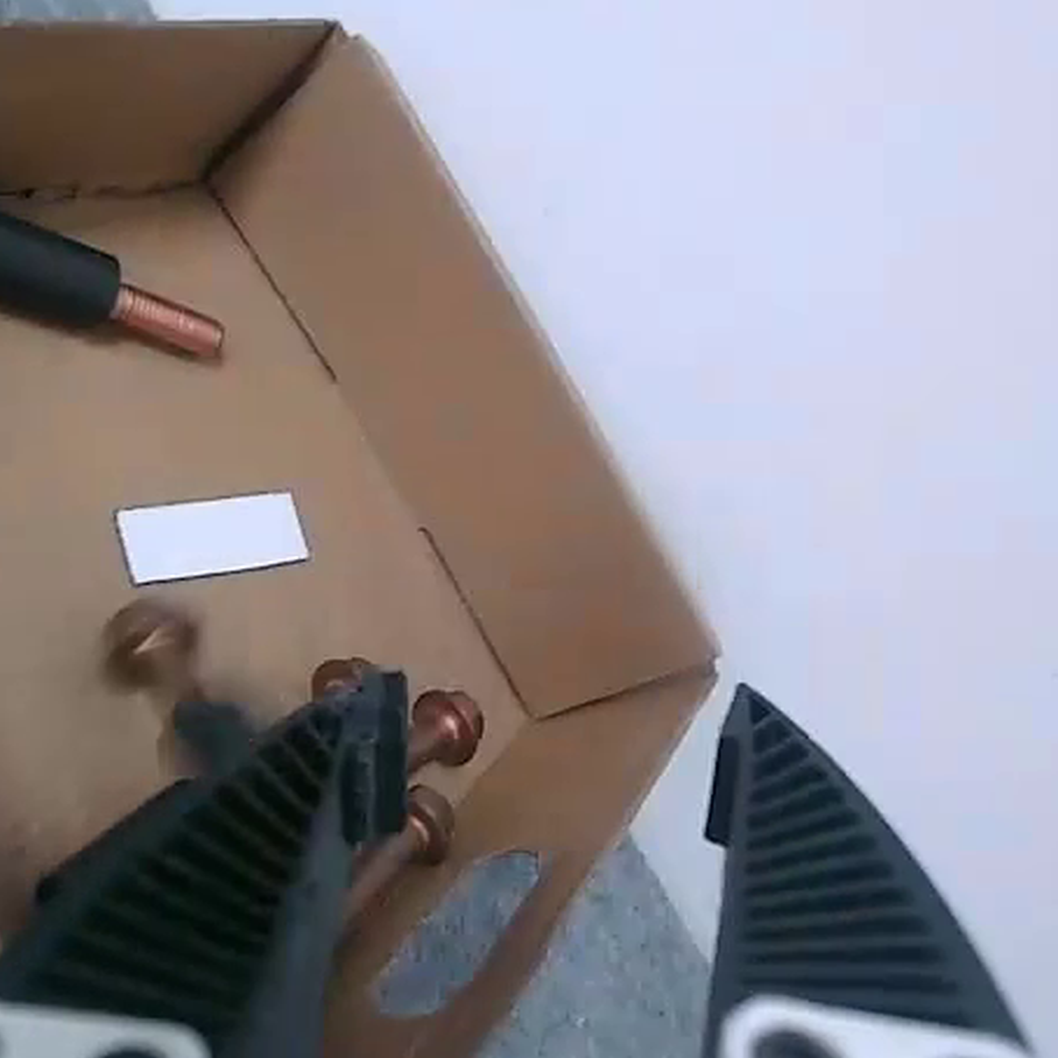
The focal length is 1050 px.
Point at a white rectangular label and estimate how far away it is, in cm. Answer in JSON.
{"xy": [210, 541], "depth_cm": 25.0}
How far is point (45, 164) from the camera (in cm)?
23.2
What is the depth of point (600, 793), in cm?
24.8
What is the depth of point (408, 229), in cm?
26.4
